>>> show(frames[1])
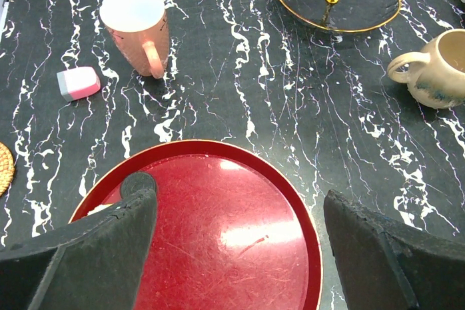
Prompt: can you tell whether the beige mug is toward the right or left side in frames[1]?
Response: Right.

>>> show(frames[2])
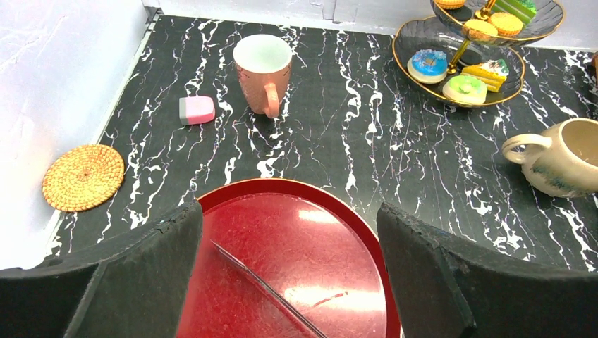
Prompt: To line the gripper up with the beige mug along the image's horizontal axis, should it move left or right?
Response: Right.

